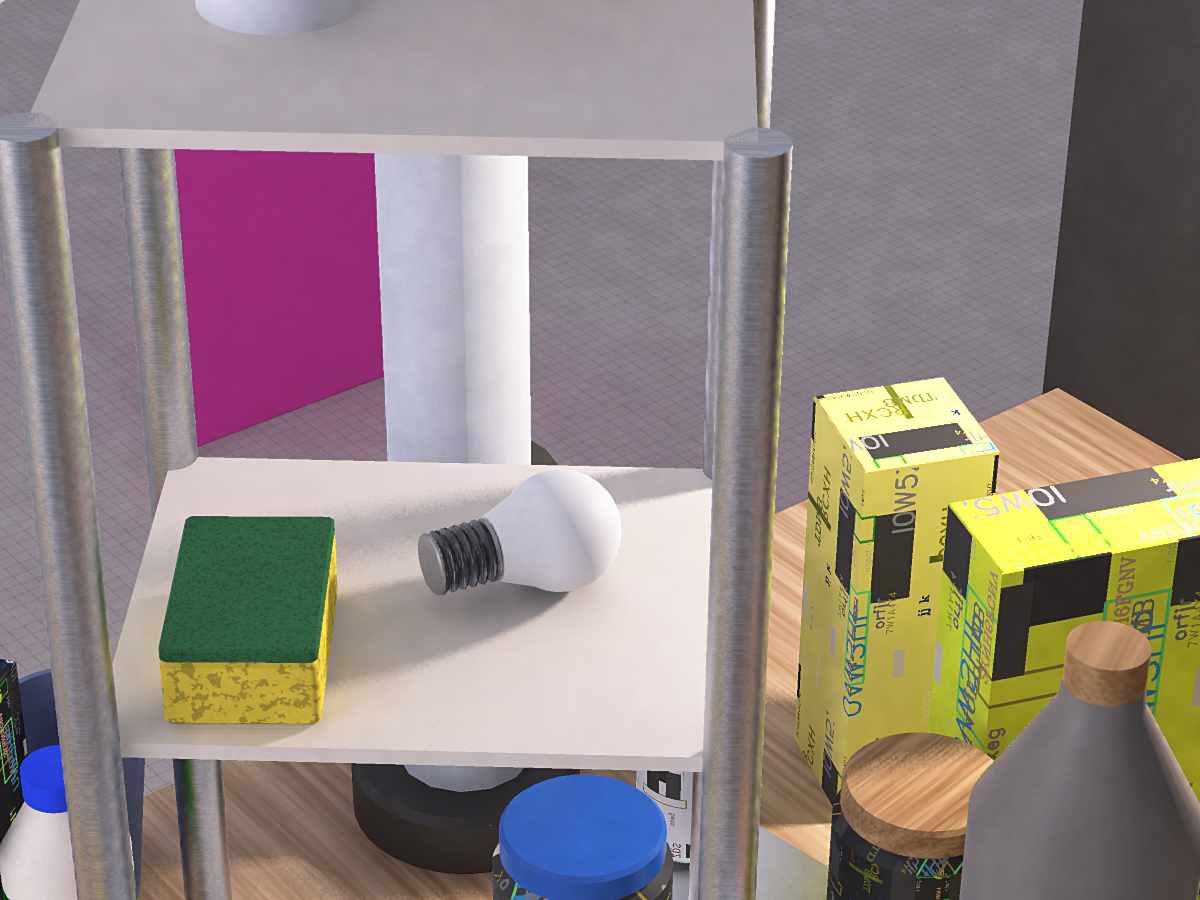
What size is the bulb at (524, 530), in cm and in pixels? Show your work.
Real size ~ 7.8 cm
Endpoints: (422, 534), (620, 528)
Size in pixels = sqrt((620 - 422)**2 + (534 - 528)**2) = 198 px
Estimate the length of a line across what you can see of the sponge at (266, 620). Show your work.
Real size ~ 6.5 cm
Endpoints: (164, 620), (333, 620)
Size in pixels = 333 - 164 = 169 px
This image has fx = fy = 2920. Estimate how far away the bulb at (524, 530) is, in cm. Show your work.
Distance from the camera = focal length * real size / size in pixels = 2920 * 7.8 / 198 = 115.0 cm
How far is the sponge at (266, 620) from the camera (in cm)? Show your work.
Distance from the camera = focal length * real size / size in pixels = 2920 * 6.5 / 169 = 112.3 cm
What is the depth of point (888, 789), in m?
1.24
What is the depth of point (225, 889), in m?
1.36
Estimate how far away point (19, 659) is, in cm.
284.8
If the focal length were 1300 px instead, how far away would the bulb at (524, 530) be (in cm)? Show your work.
Distance from the camera = focal length * real size / size in pixels = 1300 * 7.8 / 198 = 51.2 cm
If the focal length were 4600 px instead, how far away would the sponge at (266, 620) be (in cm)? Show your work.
Distance from the camera = focal length * real size / size in pixels = 4600 * 6.5 / 169 = 176.9 cm
